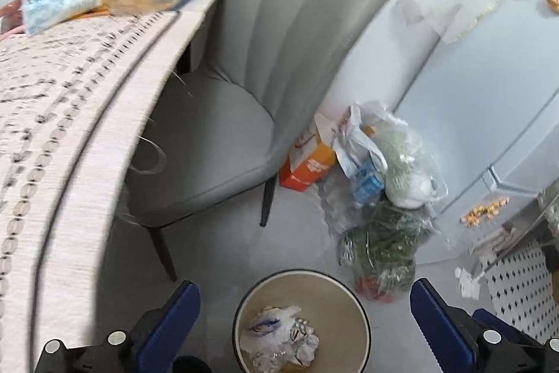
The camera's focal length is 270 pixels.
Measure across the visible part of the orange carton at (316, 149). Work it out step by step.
Actual span ≈ 31.6 cm
Opposite edges: (290, 188), (335, 124)
Apparent span = √((335 − 290)² + (188 − 124)²) = 78 px
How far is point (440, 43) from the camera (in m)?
0.716
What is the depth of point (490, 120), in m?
0.592
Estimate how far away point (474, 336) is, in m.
0.068
